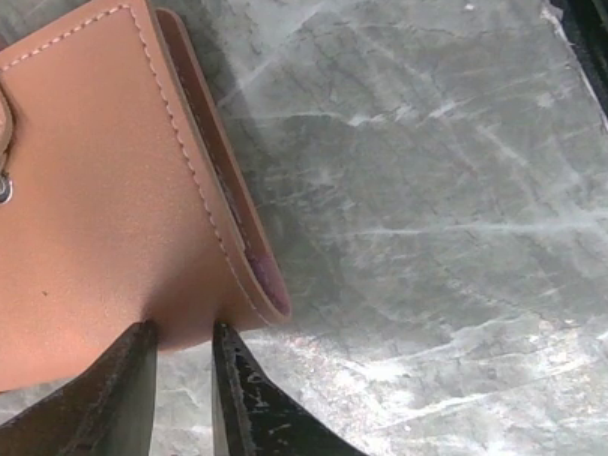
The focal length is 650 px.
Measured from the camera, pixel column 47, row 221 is 140 mm away.
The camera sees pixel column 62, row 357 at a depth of 151 mm.
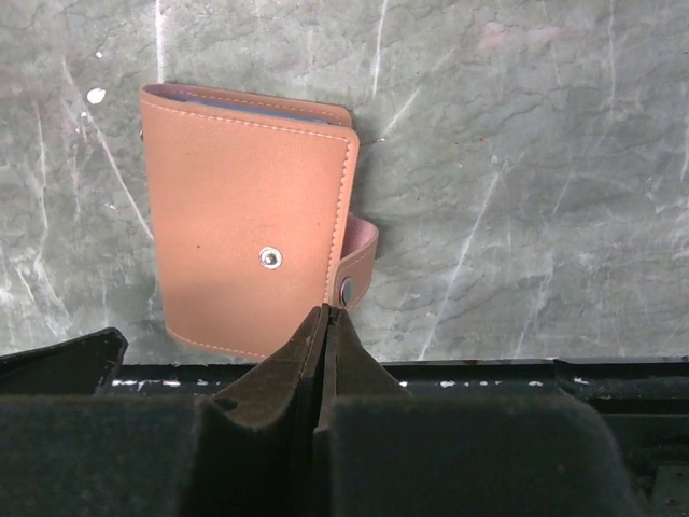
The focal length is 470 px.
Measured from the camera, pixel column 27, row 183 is 202 mm away.
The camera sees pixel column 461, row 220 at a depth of 175 mm.
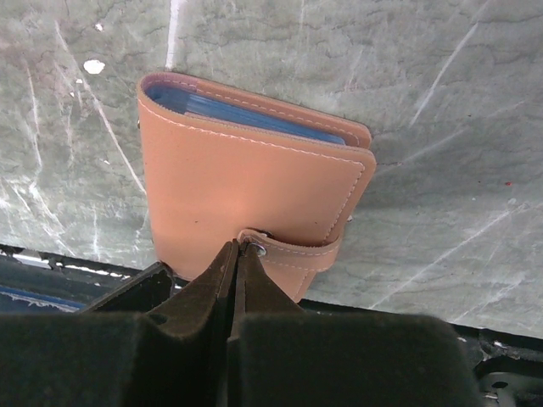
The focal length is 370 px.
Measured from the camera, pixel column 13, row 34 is 119 mm away.
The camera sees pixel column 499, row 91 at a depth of 102 mm.
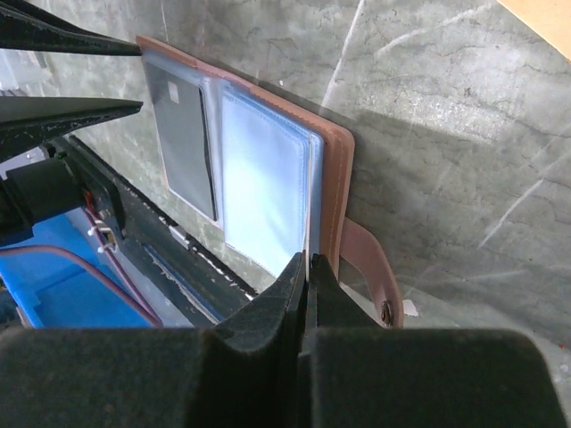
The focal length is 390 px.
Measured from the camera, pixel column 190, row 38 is 200 mm away.
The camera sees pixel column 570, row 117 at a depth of 88 mm.
